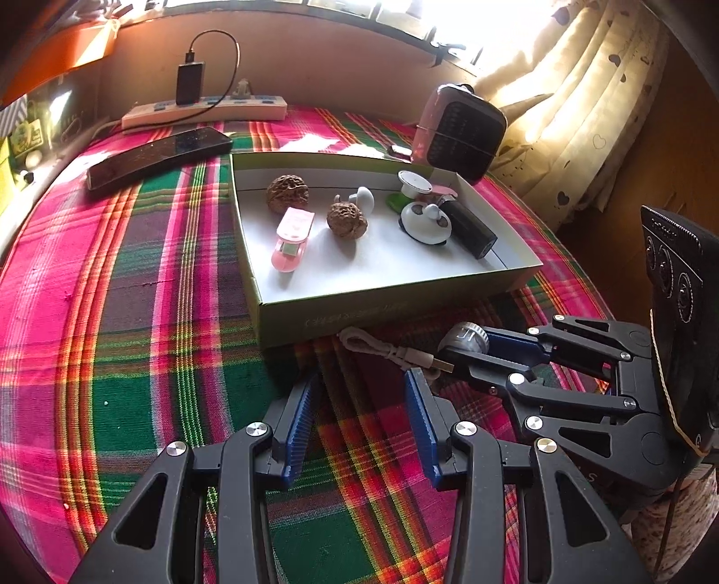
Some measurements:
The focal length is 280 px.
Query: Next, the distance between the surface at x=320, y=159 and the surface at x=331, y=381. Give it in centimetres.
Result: They're about 17.6 centimetres apart.
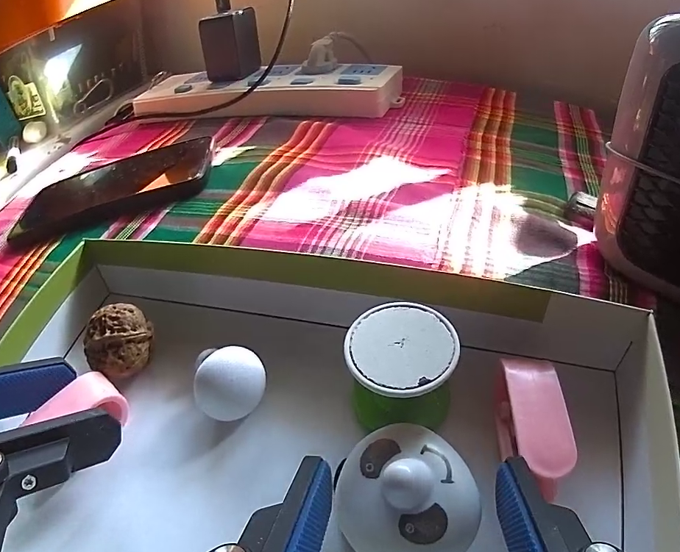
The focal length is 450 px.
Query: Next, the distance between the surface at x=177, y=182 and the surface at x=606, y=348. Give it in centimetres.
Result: They're about 25.1 centimetres apart.
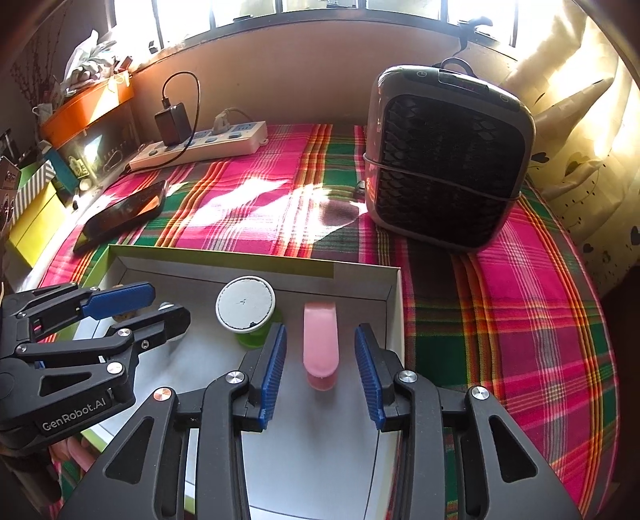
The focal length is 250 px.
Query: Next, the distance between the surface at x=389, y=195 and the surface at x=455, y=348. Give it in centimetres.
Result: They're about 11.4 centimetres apart.
